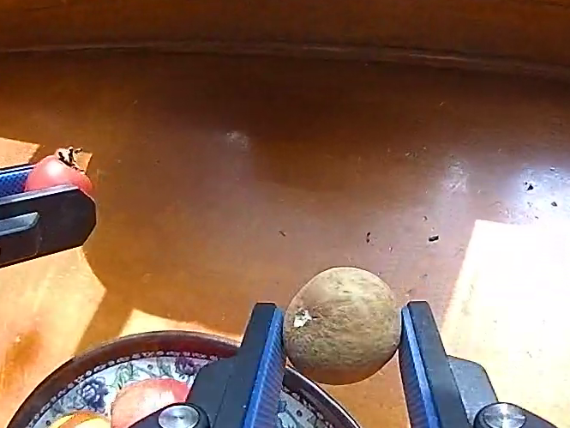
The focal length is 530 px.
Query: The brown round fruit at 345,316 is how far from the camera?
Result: 10.8 centimeters
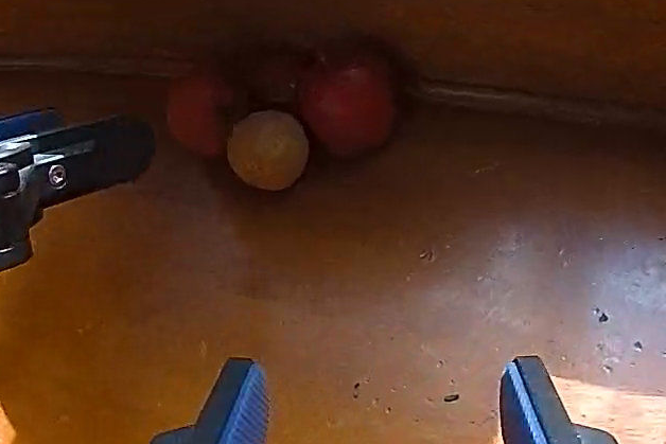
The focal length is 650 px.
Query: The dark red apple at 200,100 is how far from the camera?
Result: 21.0 centimeters
